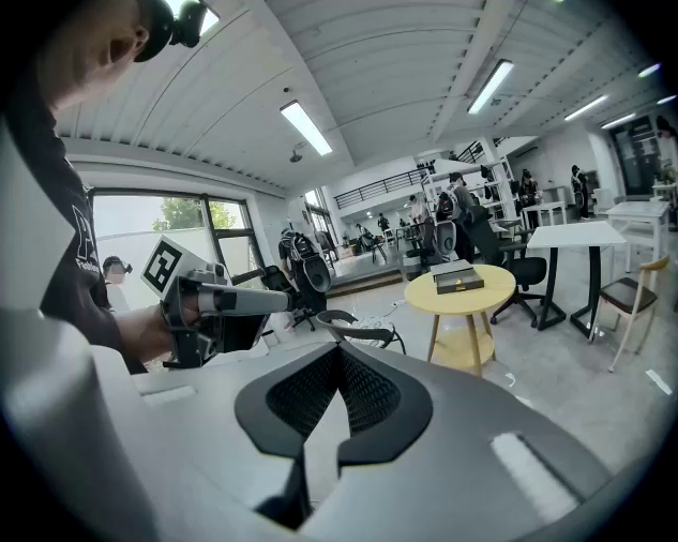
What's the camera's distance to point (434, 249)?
3.07 m
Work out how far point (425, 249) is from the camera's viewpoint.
3.12 m
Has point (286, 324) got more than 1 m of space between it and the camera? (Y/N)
Y
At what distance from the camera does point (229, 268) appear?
2.54 m
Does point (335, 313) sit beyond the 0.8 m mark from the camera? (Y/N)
Y
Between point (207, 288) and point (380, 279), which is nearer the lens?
Point (207, 288)
